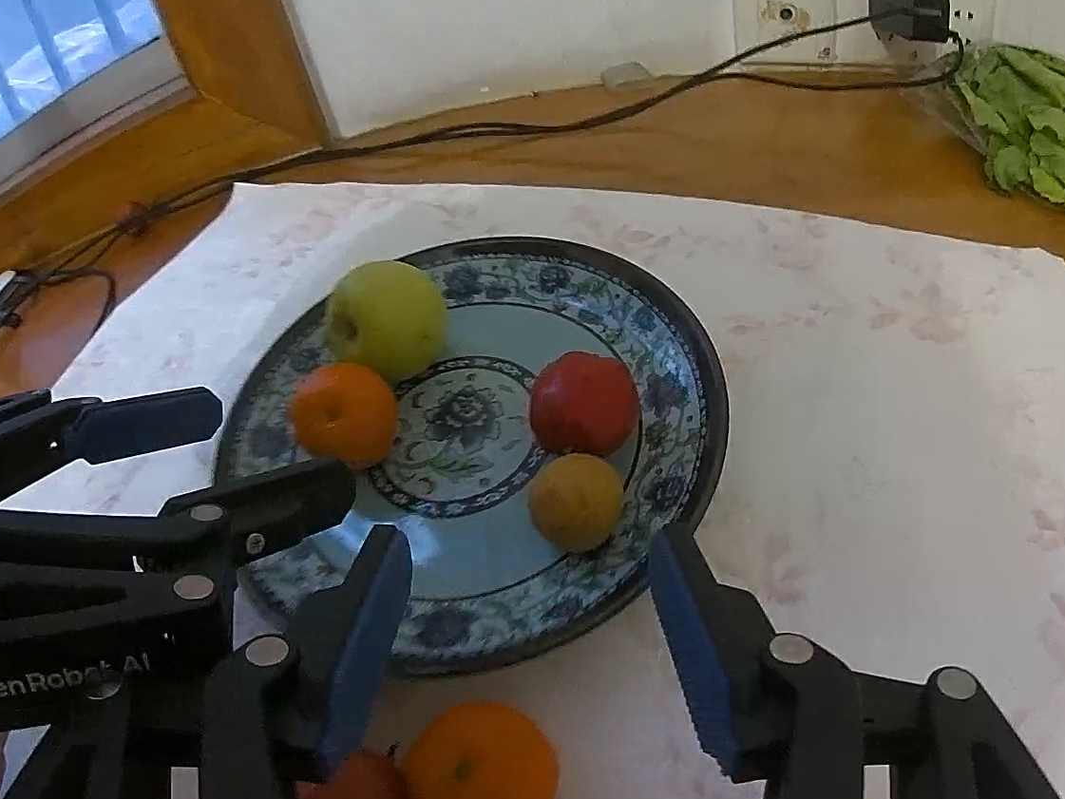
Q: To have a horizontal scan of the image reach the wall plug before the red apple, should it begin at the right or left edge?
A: right
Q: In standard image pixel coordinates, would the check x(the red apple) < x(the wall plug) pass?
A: yes
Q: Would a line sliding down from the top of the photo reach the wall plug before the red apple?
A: yes
